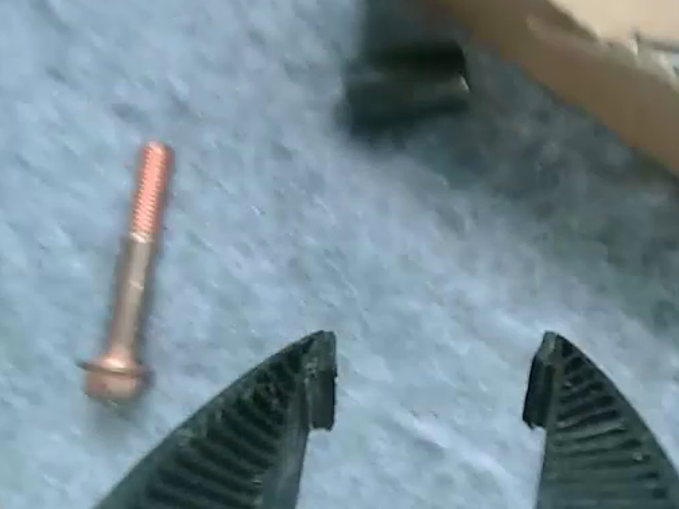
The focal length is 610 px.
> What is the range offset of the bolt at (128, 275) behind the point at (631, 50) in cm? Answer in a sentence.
The bolt at (128, 275) sits deeper in the scene than the point at (631, 50), by 6.3 cm.
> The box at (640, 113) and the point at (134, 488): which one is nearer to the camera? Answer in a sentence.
Weighing the box at (640, 113) against the point at (134, 488) for camera distance, the nearer is the point at (134, 488).
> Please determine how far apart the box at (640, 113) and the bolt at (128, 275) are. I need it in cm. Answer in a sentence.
Going straight from the box at (640, 113) to the bolt at (128, 275) covers 14.8 cm.
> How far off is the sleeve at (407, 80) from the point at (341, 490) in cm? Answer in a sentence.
The Euclidean distance from the point at (341, 490) to the sleeve at (407, 80) measures 11.8 cm.
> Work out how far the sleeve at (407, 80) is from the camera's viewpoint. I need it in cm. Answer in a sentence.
From where the picture was taken, the sleeve at (407, 80) is about 16.6 cm away.
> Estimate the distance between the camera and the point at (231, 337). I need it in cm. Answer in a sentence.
The point at (231, 337) lies at roughly 18.5 cm from the camera.
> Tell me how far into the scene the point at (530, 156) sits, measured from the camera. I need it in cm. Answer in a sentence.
The camera sees the point at (530, 156) at a depth of 17.4 cm.
